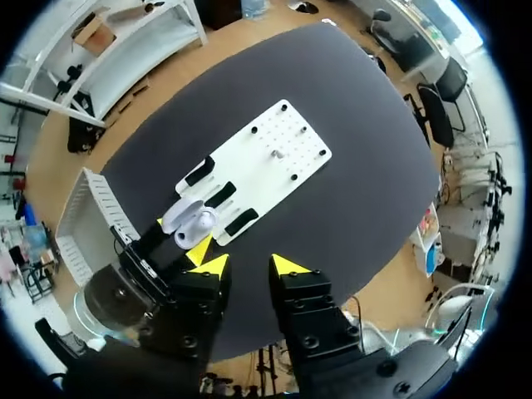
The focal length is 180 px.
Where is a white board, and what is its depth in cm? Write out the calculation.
Position in the image: (261, 174)
Endpoints: (227, 140), (279, 202)
Size in the image = √((279 - 227)² + (202 - 140)²) = 81 px
Physical size ≈ 15.7 cm
Depth = focal length × physical size / size in the image = 180 × 15.7 / 81 = 34.9 cm
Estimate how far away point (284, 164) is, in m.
0.337
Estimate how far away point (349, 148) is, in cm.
34.4
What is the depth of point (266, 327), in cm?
35.6
